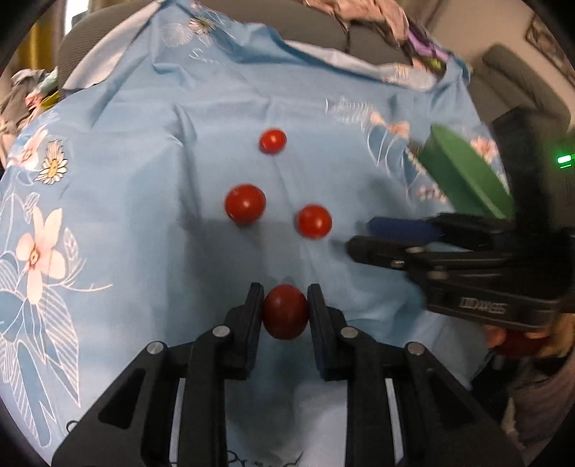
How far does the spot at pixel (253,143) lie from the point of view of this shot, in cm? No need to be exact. 22 centimeters
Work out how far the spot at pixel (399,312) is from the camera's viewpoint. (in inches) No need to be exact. 6 inches
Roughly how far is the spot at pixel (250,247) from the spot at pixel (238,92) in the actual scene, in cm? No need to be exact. 20 centimeters
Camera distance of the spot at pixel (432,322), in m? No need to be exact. 0.14 meters
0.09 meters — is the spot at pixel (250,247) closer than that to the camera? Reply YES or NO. NO
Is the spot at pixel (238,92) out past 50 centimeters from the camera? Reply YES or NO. NO
